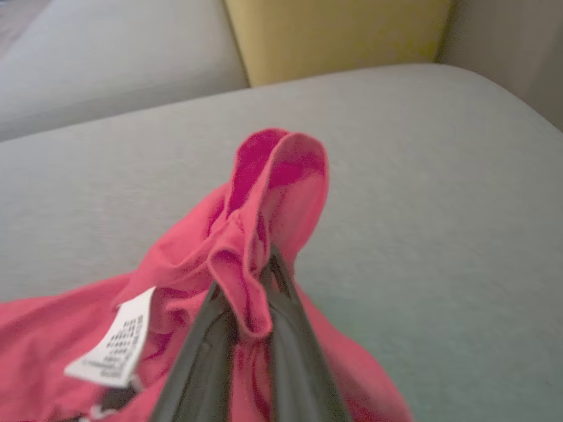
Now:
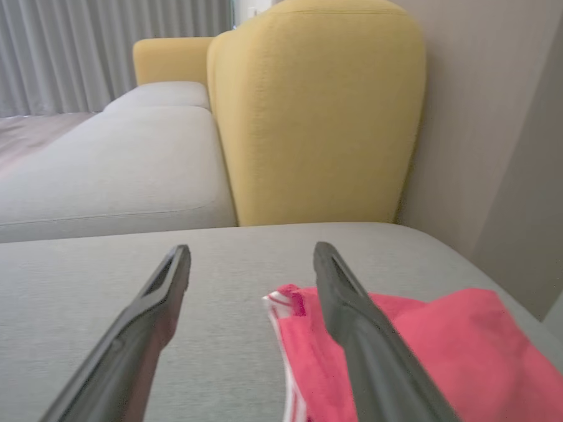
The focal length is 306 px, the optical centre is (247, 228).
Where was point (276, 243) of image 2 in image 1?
[293, 99]
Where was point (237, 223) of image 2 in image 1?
[248, 83]
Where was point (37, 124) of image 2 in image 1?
[15, 9]
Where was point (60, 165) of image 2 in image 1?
[43, 47]
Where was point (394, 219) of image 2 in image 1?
[436, 57]
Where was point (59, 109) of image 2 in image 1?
out of view
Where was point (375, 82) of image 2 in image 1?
out of view
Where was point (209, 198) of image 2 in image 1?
[213, 60]
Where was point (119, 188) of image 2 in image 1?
[111, 63]
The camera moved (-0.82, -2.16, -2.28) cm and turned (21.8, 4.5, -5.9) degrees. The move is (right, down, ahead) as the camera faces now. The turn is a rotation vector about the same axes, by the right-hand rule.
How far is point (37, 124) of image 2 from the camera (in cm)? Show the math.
Match in image 1: (15, 9)
Lens distortion: too large to triangulate
Depth ≈ 295.3 cm
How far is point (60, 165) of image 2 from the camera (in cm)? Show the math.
Match in image 1: (43, 47)
Lens distortion: small
Corrected for the turn = (43, 47) rotated by (-21.8, -4.5, 5.9) degrees = (52, 157)
Disparity in x = 52 − 60 = -8 px, too small to triangulate
Depth ≈ 71.4 cm
